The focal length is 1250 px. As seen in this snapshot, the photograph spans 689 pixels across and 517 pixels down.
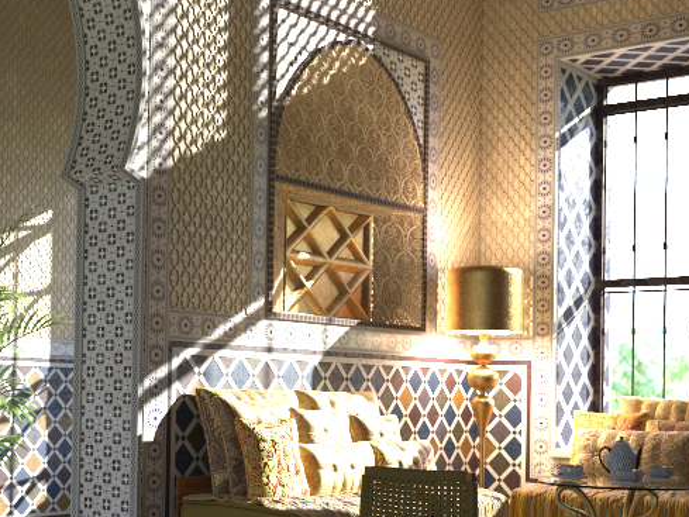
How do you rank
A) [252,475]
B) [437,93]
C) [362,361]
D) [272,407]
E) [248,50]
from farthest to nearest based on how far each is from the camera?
[437,93], [362,361], [248,50], [272,407], [252,475]

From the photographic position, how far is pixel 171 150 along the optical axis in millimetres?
9445

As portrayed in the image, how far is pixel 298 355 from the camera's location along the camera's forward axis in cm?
1059

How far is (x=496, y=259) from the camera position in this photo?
13086mm

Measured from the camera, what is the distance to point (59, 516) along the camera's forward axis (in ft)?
48.7

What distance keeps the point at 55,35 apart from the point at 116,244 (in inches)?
269

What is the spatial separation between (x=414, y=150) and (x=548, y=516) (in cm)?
372

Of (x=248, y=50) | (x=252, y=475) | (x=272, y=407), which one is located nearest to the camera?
(x=252, y=475)

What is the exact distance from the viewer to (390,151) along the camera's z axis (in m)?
11.9

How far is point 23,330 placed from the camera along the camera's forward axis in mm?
13133

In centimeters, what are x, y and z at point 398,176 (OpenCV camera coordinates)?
(50, -76, 1200)

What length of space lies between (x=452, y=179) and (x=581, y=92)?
5.64 feet

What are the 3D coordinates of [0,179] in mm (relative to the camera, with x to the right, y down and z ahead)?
(-4003, -921, 14459)

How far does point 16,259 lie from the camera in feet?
47.8

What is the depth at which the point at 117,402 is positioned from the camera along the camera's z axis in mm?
9098

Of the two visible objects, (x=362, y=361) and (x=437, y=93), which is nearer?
(x=362, y=361)

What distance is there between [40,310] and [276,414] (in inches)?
240

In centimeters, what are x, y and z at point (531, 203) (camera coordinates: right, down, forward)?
(189, -55, 1292)

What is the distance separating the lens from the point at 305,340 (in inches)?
420

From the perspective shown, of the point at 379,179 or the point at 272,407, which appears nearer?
the point at 272,407

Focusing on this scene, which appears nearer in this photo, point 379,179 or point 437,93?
point 379,179

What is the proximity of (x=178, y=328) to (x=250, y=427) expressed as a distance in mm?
977

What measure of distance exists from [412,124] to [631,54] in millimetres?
2356
